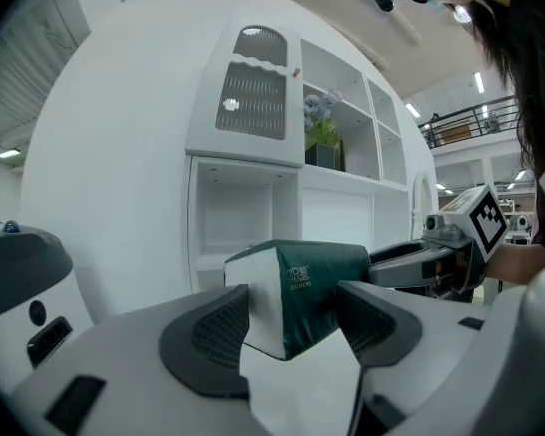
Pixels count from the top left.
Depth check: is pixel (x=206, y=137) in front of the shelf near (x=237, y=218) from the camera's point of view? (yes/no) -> yes
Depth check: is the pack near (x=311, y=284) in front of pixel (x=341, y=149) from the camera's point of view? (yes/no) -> yes
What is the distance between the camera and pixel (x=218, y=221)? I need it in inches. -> 22.9 inches from the camera.
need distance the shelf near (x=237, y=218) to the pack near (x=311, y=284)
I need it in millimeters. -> I'd say 532 millimeters.
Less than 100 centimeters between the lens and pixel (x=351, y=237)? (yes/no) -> yes
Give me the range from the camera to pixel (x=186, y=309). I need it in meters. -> Pixel (x=186, y=309) sits about 0.074 meters away.
